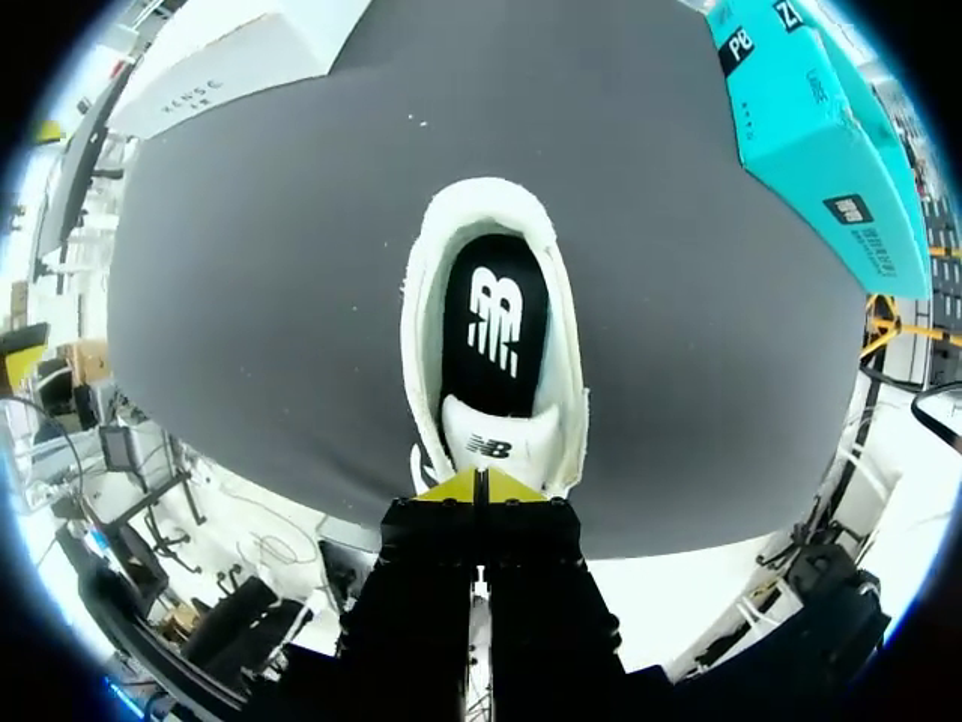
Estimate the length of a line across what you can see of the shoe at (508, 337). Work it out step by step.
True span ≈ 8.1 cm
Edge pixels: (402, 347), (576, 332)
Span in pixels = sqrt((576 - 402)^2 + (347 - 332)^2) = 175 px
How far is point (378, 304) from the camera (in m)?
0.220
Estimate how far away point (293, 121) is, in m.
0.191
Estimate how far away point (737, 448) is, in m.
0.241
